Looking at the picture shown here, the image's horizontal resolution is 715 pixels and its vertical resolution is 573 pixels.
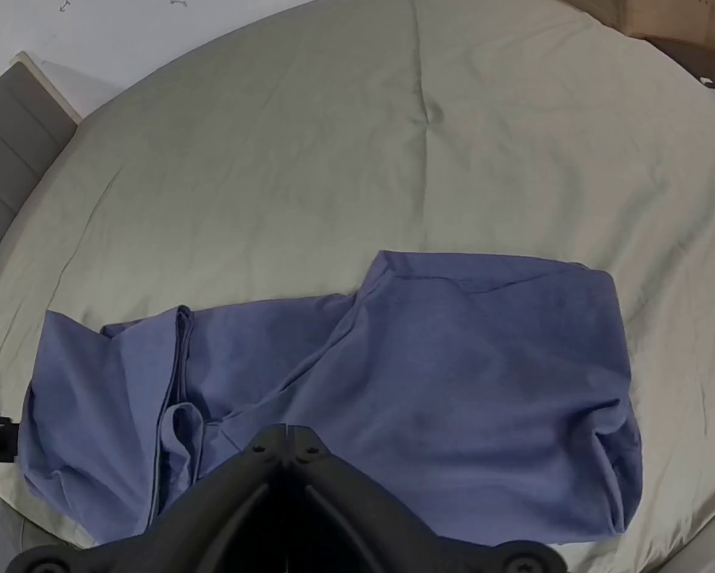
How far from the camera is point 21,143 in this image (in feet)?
2.084

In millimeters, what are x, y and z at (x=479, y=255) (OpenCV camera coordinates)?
(82, -20, 226)

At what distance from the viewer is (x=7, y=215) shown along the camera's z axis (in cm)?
60.0

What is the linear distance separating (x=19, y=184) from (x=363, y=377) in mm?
1118

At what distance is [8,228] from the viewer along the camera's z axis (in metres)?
0.601

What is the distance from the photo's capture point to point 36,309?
0.338 m

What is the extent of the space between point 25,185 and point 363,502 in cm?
118.1

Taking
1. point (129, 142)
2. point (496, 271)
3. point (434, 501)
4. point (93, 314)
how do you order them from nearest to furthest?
point (434, 501), point (496, 271), point (93, 314), point (129, 142)

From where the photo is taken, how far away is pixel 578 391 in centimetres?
17.1

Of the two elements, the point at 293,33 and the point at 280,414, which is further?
the point at 293,33

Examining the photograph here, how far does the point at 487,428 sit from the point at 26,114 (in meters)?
1.343

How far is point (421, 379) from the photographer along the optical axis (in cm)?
18.9

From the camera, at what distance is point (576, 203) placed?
24.1cm

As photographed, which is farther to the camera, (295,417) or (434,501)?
(295,417)

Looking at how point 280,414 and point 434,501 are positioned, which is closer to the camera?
point 434,501

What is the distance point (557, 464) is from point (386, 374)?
111 mm

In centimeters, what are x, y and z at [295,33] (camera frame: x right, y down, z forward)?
(-10.3, -53.2, 59.9)

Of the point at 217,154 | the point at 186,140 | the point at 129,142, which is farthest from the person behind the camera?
the point at 129,142

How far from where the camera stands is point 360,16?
566mm

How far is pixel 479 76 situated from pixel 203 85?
1.706 ft

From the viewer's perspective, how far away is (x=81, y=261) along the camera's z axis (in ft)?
1.188

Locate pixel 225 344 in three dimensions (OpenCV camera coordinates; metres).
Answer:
(-0.091, 0.041, 0.226)

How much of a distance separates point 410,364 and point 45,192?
0.920 meters
